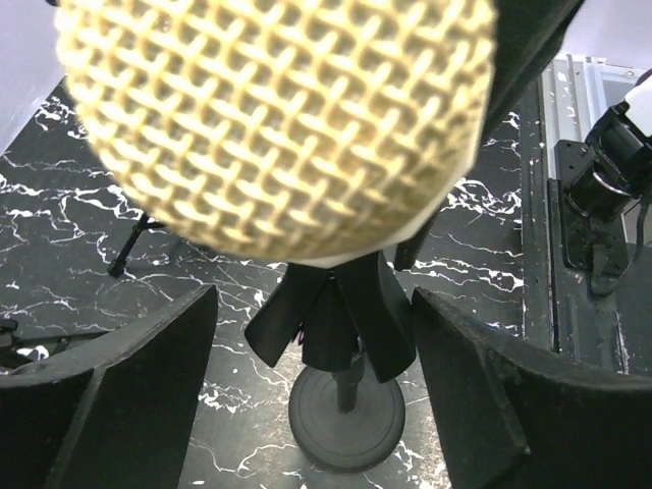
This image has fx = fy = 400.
For this photo, is the surface at column 80, row 214 or the surface at column 163, row 405 closer to the camera? -> The surface at column 163, row 405
Which of the surface at column 571, row 460 or the surface at column 487, row 253 is the shorter distance from the camera? -> The surface at column 571, row 460
Given 0.2 metres, is the surface at column 261, row 272 nearer the camera than that? -> No
Range to the surface at column 513, row 319? Round it. -> About 0.43 metres
Estimate depth: the surface at column 619, row 380. Round it. -> About 0.07 metres
Please compute the straight-line distance between the surface at column 619, row 380 and the surface at column 487, row 253. Round it. -> About 0.43 metres
